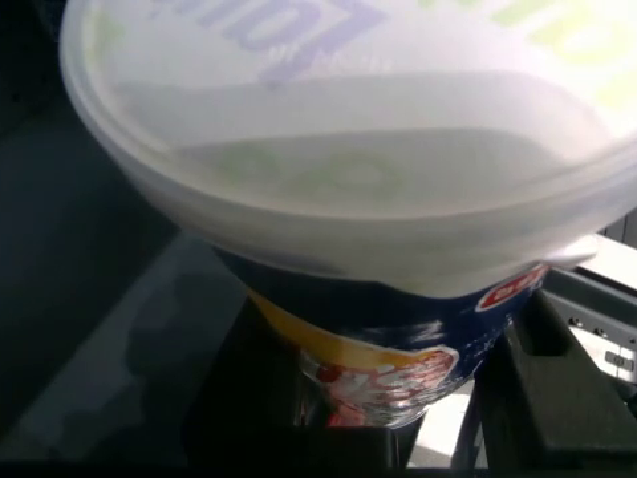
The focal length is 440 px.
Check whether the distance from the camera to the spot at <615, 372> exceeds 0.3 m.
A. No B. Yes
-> B
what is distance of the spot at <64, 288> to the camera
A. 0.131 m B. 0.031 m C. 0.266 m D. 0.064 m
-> C
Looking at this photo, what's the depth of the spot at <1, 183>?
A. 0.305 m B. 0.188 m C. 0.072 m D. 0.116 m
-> A
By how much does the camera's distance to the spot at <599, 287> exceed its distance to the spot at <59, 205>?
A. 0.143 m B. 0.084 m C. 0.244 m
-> A
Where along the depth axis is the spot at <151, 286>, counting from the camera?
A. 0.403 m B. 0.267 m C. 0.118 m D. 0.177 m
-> B
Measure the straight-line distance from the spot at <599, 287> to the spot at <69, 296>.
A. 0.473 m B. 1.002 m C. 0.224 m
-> A
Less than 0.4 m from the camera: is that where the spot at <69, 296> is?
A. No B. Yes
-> B
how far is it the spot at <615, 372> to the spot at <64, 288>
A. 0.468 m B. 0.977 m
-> A
